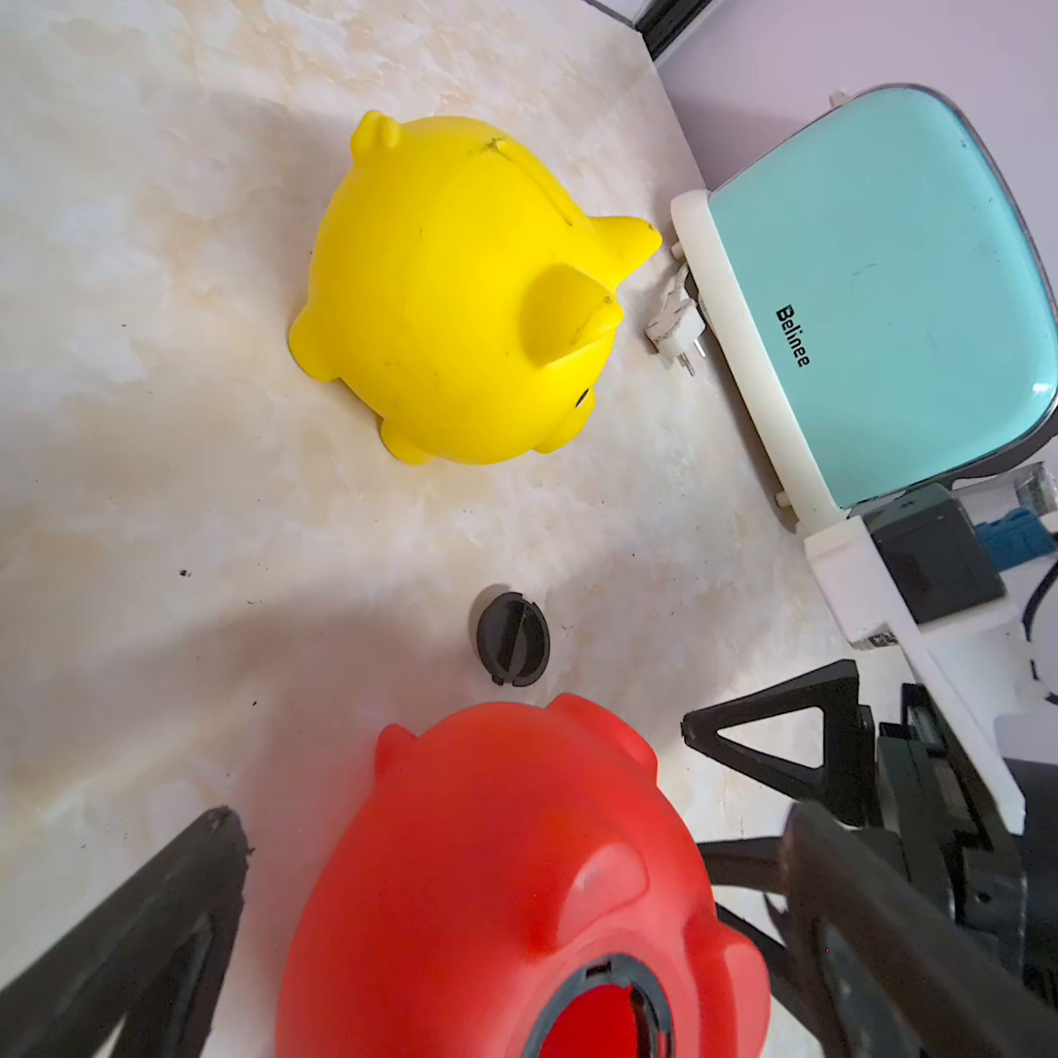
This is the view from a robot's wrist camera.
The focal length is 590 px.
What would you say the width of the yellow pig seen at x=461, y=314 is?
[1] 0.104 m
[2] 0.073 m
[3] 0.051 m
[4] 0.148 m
1
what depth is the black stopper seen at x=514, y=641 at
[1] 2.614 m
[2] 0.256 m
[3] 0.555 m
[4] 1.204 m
2
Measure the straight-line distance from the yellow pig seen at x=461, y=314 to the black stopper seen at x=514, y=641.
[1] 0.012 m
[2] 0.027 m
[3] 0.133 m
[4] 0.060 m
3
